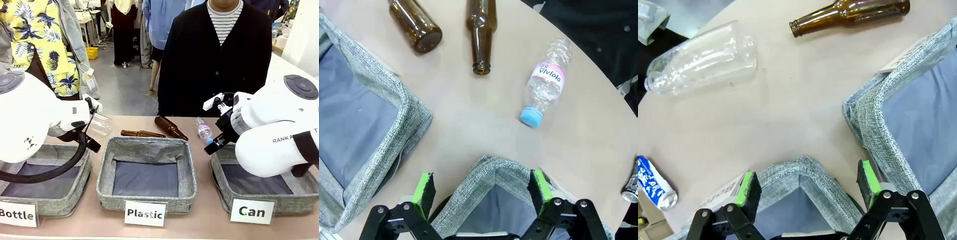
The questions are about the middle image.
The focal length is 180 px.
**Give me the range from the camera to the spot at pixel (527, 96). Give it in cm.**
28.2 cm.

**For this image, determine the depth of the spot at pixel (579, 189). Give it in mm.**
282 mm.

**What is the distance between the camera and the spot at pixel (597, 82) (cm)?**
32.5 cm.

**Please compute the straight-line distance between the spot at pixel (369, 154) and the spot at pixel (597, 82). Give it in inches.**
18.0 in.

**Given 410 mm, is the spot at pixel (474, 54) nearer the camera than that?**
Yes.

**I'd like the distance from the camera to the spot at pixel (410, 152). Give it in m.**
0.250 m.

